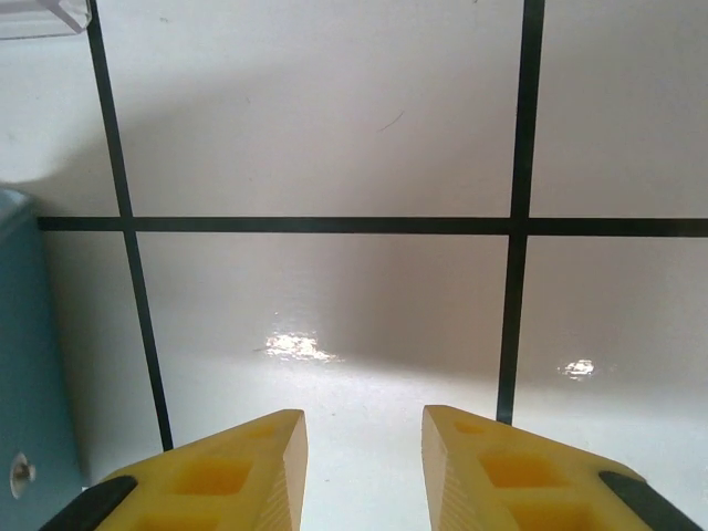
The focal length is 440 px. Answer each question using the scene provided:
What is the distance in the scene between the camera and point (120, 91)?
107 millimetres

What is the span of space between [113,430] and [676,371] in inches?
6.22

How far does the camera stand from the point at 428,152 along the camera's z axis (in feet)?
0.314

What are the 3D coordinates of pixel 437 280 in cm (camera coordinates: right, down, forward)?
(2.0, 0.2, 10.3)

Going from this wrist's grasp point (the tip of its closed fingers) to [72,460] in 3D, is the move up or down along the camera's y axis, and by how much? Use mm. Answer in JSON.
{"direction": "down", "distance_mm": 28}

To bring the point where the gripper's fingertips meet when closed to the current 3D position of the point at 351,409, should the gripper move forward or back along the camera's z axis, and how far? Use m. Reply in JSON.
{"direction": "forward", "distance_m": 0.025}

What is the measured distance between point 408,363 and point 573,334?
3.9cm

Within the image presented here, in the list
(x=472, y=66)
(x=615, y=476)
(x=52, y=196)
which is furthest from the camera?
(x=52, y=196)

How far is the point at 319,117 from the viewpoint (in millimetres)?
99

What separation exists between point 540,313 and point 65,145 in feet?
0.417

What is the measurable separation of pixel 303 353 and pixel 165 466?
53 millimetres

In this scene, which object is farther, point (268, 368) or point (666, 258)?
point (268, 368)

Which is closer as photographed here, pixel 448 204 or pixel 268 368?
pixel 448 204

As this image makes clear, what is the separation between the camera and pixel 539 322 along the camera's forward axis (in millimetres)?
101

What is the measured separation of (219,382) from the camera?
0.410 ft

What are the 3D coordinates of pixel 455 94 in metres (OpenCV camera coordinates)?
(0.021, -0.037, 0.091)

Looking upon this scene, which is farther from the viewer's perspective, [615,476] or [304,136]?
[304,136]

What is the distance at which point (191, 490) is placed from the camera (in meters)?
0.070

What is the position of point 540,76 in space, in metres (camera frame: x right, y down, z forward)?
(0.038, -0.039, 0.087)

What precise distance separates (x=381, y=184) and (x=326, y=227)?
17mm

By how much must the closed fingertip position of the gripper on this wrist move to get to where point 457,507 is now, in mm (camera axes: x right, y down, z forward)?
(13, 0, -30)

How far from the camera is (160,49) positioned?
0.333ft

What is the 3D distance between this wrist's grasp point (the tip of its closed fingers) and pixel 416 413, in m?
0.026

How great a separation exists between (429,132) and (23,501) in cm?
14.2

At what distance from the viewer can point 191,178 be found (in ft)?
0.358

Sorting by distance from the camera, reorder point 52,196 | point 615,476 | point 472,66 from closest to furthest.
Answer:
point 615,476 < point 472,66 < point 52,196

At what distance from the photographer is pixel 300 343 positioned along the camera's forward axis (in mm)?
116
